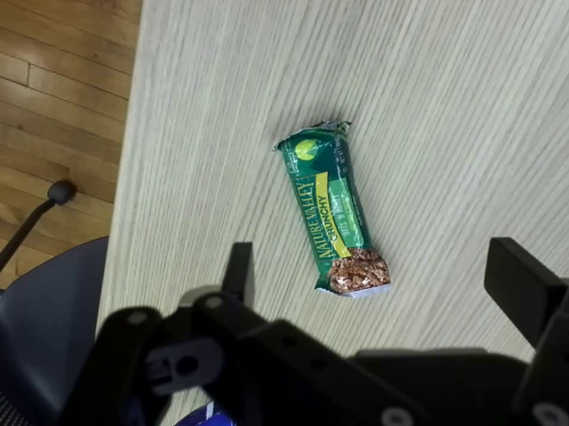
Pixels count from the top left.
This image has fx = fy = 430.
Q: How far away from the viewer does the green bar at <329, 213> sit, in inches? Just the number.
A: 11.6
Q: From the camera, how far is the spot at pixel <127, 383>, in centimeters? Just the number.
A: 8.5
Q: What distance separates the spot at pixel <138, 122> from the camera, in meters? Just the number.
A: 0.306
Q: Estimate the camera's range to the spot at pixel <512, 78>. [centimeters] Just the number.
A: 26.7
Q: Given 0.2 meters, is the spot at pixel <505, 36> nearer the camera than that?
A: No
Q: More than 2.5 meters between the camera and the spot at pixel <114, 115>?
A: No
